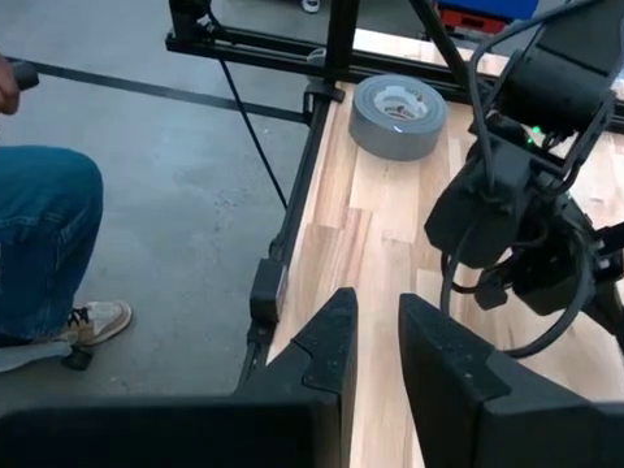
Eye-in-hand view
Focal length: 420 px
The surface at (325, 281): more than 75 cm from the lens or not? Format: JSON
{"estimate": false}

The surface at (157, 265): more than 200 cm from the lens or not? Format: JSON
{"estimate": false}

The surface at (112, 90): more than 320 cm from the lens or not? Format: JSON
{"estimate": false}

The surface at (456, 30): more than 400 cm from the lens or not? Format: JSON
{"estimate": false}

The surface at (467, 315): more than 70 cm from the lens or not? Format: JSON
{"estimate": false}

